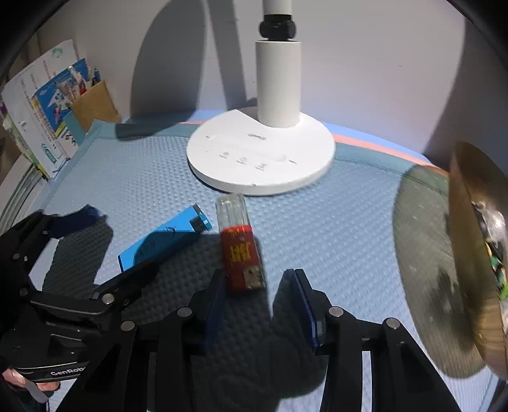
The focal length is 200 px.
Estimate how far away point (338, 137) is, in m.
0.211
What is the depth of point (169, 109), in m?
0.294
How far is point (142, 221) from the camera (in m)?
0.156
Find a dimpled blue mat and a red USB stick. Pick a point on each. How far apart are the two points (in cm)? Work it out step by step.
Dimpled blue mat: pixel (333, 228), depth: about 14.1 cm
Red USB stick: pixel (242, 257), depth: about 12.4 cm
Offset in the image plane: about 7.1 cm
Depth offset = 14.1 - 12.4 = 1.7 cm
Straight-line distance = sqrt(offset in the image plane^2 + depth offset^2) = sqrt(7.1^2 + 1.7^2) = 7.3 cm
